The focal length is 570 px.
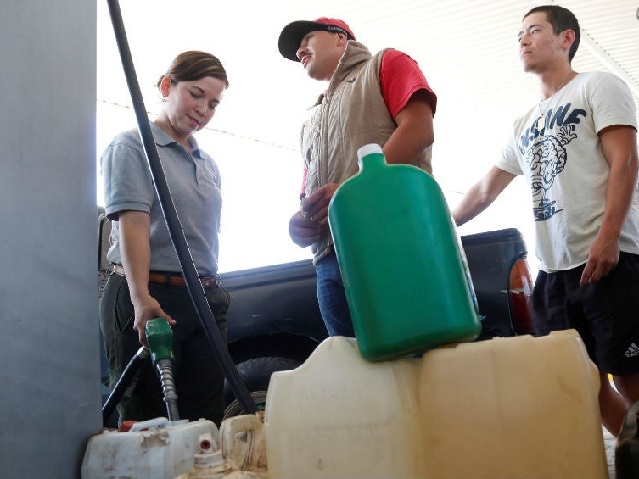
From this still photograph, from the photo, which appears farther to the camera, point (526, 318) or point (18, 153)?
point (526, 318)

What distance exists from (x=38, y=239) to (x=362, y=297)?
0.66 meters

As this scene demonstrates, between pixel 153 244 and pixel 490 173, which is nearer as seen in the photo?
pixel 153 244

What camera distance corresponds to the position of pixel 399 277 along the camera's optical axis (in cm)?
100

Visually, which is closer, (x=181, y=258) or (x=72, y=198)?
(x=72, y=198)

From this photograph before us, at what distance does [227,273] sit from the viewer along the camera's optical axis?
296 centimetres

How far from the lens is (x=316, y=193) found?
1.60 meters

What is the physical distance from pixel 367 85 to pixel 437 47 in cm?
562

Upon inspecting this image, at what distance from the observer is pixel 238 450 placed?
3.38ft

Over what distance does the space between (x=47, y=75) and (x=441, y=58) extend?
6.68 metres

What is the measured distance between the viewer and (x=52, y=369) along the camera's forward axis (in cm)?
116

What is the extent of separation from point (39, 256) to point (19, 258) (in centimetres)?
4

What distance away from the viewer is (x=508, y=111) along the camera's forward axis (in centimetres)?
921

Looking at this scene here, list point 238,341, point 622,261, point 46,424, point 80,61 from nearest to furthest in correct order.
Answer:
point 46,424, point 80,61, point 622,261, point 238,341

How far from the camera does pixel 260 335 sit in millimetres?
2799

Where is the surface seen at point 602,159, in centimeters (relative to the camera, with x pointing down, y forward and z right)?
(-26, 185, 93)

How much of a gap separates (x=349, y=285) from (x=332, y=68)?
1322 mm

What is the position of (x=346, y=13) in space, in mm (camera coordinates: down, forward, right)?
(-2442, 6204, 297)

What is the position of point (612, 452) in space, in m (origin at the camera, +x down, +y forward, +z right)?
(0.58, 1.52, 0.80)

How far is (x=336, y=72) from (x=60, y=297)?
1252 mm

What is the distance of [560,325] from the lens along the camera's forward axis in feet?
5.94

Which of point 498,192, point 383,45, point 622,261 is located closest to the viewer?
point 622,261

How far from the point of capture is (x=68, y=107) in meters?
1.30
